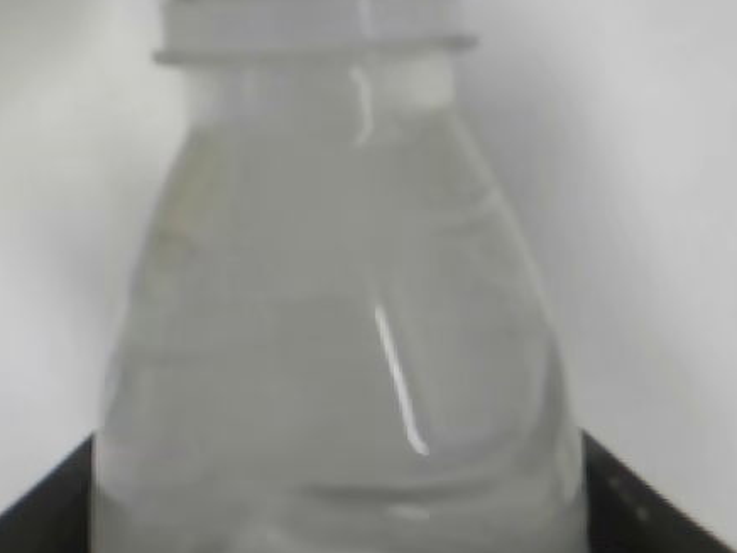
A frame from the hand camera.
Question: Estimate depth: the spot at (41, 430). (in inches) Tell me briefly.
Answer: It's roughly 8 inches from the lens.

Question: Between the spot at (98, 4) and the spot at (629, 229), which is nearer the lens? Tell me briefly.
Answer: The spot at (98, 4).

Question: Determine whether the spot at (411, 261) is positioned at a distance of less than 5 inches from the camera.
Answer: Nope

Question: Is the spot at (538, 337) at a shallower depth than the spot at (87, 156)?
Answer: Nope

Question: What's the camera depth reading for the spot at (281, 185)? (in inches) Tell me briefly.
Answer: Looks like 8 inches.

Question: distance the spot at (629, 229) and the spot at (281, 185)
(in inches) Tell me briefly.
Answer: About 3 inches, straight-line.

